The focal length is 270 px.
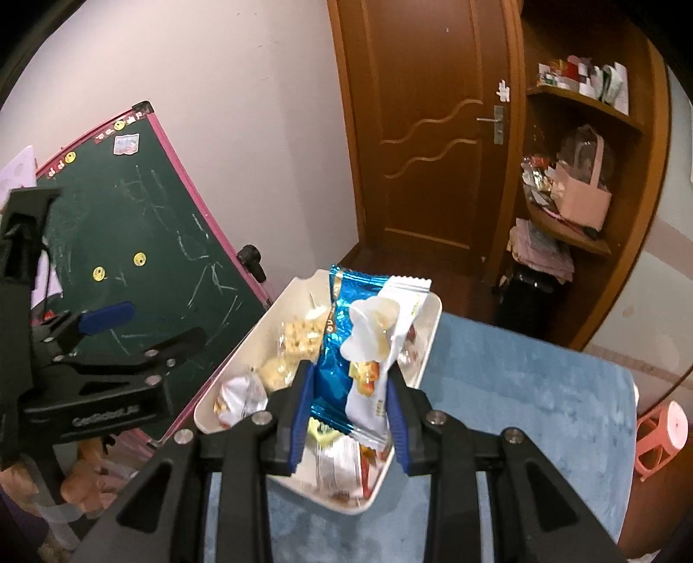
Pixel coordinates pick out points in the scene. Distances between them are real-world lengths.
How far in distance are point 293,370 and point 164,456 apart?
0.305 m

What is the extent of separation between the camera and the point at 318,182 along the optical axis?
3.923 feet

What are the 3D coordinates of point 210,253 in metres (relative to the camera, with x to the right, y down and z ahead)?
(-0.327, -0.106, 0.572)

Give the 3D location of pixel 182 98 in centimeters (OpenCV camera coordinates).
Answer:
(-48.5, -58.5, 49.7)

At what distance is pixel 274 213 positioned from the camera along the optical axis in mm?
1018

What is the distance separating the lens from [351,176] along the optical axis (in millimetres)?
1431

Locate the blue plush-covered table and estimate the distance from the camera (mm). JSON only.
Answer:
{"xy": [519, 389], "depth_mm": 328}

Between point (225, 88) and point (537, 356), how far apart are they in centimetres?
109.6

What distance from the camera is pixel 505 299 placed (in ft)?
3.392

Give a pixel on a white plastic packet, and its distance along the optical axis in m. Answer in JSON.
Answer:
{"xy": [368, 389], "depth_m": 0.104}

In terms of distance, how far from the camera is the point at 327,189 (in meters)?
1.277

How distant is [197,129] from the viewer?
596 mm

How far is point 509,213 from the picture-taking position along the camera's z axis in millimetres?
1092

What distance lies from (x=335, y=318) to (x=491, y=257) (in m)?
1.452

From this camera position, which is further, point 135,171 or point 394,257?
point 394,257

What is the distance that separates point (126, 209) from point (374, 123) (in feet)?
3.979

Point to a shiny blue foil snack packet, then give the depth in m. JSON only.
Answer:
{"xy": [331, 368], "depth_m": 0.114}

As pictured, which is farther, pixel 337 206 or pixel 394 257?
pixel 394 257

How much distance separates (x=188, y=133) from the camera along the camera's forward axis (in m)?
0.577

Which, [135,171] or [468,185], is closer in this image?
[135,171]
